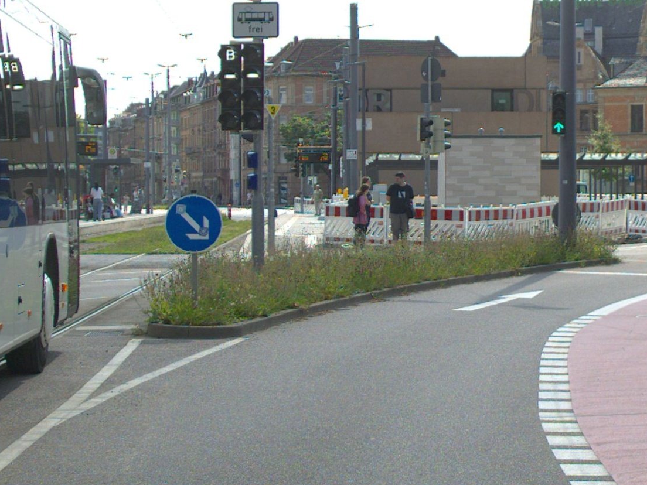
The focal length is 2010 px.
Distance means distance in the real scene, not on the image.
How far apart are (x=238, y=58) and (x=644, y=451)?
44.6 ft

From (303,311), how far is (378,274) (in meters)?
4.45

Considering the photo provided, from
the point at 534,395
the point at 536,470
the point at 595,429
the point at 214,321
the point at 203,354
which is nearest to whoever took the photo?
the point at 536,470

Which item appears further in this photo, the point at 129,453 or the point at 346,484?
the point at 129,453

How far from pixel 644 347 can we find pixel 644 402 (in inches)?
190

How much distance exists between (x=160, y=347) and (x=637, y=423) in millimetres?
6386

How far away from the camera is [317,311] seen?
75.8 ft

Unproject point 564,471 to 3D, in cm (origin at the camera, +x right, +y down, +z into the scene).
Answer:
(136, 128, 1130)

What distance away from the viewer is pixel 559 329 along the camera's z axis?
879 inches

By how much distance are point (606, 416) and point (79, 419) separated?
3.71 m

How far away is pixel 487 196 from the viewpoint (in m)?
56.6

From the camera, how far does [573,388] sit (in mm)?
16061

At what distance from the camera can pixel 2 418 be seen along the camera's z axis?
13587mm

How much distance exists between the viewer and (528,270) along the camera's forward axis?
1309 inches

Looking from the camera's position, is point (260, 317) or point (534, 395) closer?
point (534, 395)

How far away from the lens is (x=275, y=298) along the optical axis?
21.6m

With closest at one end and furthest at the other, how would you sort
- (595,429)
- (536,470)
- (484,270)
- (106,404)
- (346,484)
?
(346,484)
(536,470)
(595,429)
(106,404)
(484,270)

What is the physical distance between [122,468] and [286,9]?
14.5 m

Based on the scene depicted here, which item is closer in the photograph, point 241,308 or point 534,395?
point 534,395

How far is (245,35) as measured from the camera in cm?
2487

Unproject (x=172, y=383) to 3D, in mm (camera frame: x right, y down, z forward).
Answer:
(-1212, 1122, 16162)

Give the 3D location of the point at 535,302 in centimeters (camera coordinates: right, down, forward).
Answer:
(288, 81, 2710)

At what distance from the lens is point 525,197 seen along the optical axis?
56.6 metres
